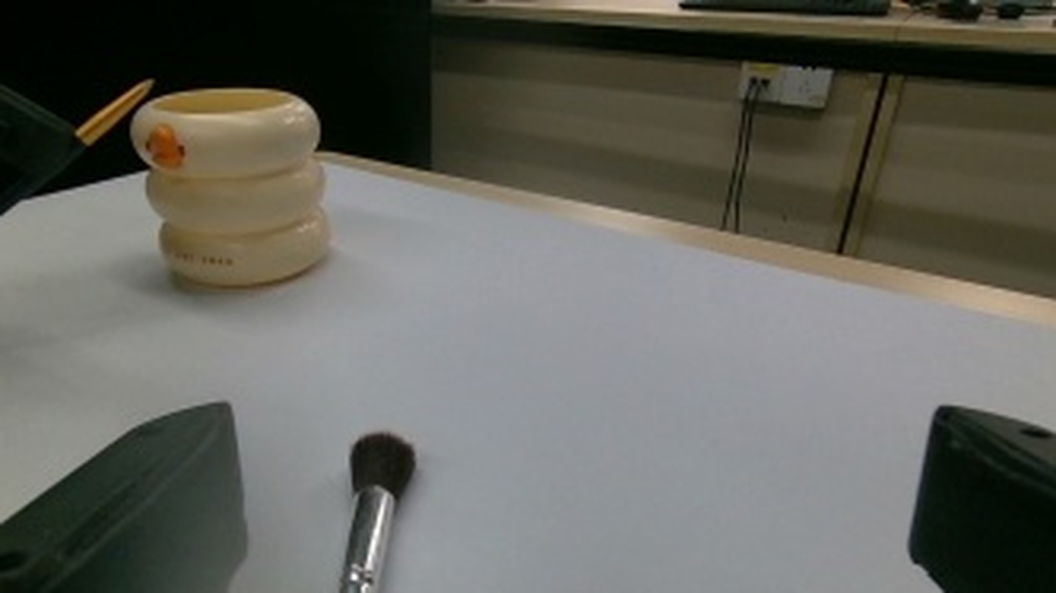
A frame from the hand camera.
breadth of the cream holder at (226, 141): 9.8 cm
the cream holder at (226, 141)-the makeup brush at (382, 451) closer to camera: the makeup brush
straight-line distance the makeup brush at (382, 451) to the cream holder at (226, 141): 21.3 cm
